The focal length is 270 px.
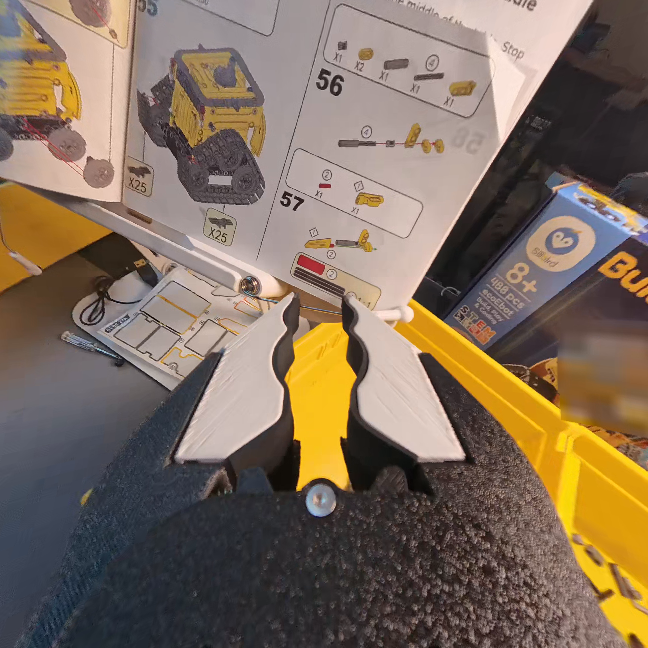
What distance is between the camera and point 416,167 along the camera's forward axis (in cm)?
11.9

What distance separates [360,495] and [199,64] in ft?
0.626

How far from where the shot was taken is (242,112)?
5.32 inches

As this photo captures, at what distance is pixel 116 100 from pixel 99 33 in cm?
2.5

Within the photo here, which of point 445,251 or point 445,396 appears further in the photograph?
point 445,251

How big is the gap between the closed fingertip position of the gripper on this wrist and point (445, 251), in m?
2.052

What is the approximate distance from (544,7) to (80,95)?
20.7cm

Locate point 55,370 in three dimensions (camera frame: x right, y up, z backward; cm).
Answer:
(-25.3, -4.4, -25.7)

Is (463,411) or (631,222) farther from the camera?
(631,222)

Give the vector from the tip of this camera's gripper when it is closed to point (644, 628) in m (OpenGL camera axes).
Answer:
(0.275, -0.275, -0.080)

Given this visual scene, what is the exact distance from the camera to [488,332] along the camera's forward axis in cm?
30.7

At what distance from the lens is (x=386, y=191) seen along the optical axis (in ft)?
0.415

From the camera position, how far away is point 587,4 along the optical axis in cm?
10.0

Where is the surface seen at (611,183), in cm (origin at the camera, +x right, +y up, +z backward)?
(146.7, 71.6, -138.8)

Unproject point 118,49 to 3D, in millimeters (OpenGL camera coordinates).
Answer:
(-102, 136, -135)

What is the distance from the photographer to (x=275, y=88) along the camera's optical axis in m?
0.128

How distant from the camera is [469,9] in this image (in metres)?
0.107

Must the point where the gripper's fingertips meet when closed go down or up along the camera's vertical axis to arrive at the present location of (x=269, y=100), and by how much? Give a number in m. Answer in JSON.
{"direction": "up", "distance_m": 0.093}

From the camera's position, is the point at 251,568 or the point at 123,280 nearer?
the point at 251,568

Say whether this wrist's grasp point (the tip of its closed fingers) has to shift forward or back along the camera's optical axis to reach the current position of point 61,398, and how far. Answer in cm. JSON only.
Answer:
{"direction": "forward", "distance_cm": 9.1}

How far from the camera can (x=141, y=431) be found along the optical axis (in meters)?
0.068

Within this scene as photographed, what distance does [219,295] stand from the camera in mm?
332

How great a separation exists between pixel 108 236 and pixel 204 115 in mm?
328

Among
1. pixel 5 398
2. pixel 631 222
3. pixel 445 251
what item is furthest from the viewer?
pixel 445 251

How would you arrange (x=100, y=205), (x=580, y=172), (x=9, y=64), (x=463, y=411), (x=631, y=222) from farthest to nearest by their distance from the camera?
(x=580, y=172), (x=631, y=222), (x=100, y=205), (x=9, y=64), (x=463, y=411)

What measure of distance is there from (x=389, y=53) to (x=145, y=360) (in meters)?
0.297

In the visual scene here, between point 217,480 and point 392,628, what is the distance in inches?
1.55
